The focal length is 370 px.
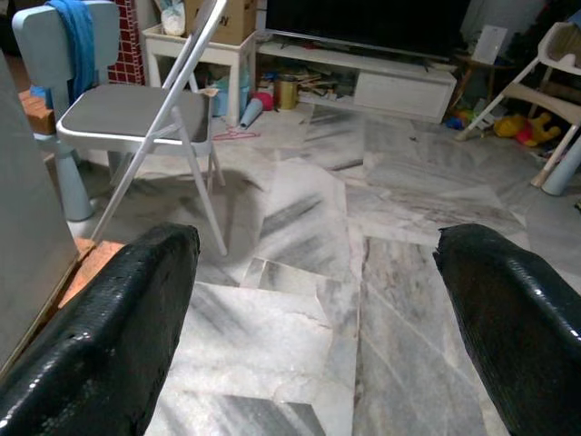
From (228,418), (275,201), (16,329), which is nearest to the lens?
(16,329)

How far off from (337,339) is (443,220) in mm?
748

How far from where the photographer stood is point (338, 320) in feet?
3.358

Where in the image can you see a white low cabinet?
[381, 82]

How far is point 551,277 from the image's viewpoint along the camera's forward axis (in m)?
0.066

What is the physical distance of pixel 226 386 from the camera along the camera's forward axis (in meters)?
0.848

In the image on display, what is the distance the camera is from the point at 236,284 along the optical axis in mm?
1078

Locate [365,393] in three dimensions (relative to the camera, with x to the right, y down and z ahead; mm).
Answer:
(179, 430, 876)

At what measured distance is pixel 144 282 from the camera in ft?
0.215

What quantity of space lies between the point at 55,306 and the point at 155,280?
819 millimetres

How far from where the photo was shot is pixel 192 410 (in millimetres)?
802

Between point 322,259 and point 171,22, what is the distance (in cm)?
133.4

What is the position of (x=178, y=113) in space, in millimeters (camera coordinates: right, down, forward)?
(-263, -236, 863)

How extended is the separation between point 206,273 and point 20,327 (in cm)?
51.0

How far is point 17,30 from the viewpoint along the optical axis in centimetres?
83.7

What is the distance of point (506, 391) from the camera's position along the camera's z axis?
2.83 inches

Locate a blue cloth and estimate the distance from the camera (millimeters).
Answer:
(73, 37), 971 millimeters

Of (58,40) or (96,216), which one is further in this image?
(96,216)
